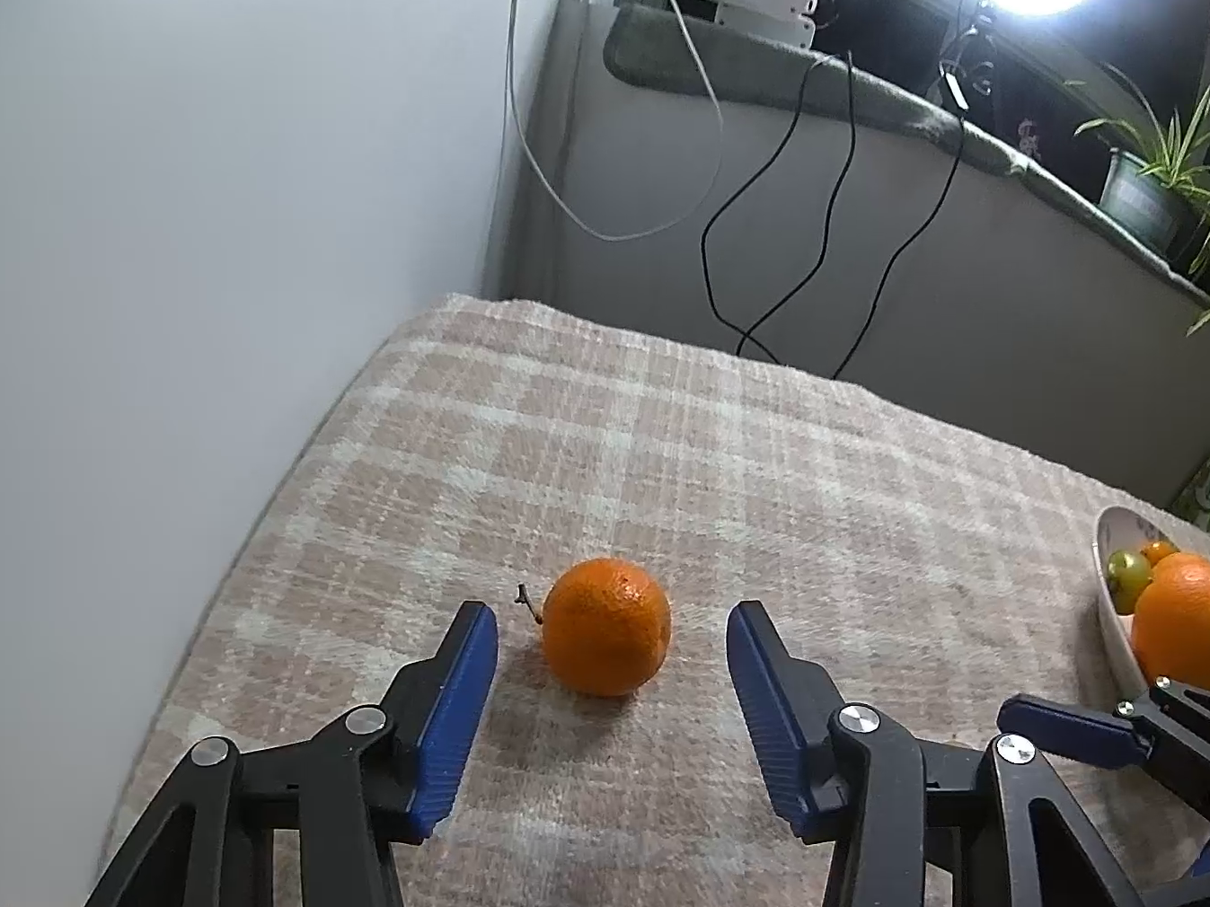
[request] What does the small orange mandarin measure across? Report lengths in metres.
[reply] 0.04
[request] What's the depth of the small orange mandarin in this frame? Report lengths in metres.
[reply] 0.13
